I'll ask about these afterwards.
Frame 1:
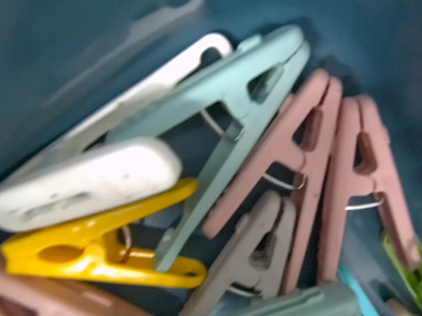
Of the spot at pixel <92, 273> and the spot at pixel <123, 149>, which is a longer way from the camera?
spot at pixel <92, 273>
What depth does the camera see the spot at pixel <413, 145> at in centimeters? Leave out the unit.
8.5
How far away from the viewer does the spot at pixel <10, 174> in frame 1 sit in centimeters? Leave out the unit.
8.7
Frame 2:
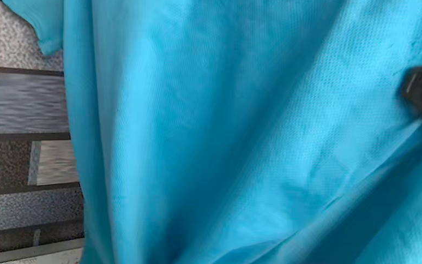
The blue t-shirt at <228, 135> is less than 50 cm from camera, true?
Yes.
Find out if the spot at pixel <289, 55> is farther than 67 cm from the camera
No.
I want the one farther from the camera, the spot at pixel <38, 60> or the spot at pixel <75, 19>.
spot at pixel <38, 60>
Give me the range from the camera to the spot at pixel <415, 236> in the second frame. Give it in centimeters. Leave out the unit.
24.8
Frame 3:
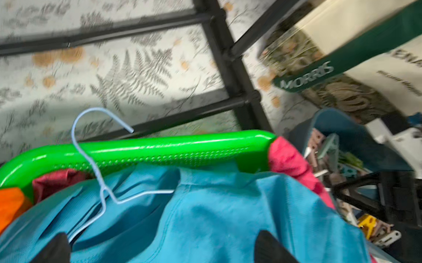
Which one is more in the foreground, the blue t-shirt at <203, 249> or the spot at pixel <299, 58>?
blue t-shirt at <203, 249>
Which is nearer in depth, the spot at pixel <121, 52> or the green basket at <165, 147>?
green basket at <165, 147>
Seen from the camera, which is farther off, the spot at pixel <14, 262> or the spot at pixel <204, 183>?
spot at pixel <204, 183>
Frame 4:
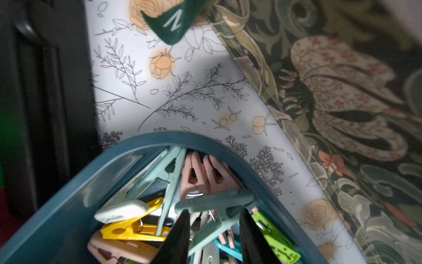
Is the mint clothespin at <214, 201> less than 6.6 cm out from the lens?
No.
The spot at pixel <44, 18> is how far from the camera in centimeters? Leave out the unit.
8.6
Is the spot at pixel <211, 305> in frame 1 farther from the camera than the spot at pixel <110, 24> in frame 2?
No.
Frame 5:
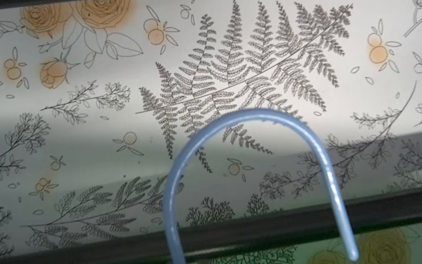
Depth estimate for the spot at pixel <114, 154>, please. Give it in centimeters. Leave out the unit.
19.6
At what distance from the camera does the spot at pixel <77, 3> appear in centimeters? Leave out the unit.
18.7
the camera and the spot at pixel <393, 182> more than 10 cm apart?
Yes.
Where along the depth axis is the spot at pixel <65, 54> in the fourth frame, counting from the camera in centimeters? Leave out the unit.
9.8
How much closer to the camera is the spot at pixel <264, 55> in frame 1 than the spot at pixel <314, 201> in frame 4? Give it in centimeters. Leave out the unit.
6.2
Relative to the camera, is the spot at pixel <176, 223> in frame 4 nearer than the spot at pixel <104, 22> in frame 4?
Yes.
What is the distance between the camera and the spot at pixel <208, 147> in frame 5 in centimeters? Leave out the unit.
20.3
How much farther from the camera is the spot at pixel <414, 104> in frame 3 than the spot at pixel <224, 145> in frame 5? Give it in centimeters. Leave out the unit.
26.6
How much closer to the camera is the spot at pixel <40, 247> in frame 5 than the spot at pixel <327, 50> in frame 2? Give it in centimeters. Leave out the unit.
6.2
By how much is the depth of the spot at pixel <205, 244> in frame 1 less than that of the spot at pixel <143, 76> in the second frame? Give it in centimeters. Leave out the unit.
21.9
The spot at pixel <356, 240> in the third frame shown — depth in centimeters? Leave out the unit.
33.1
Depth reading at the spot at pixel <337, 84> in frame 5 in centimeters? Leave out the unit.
21.2
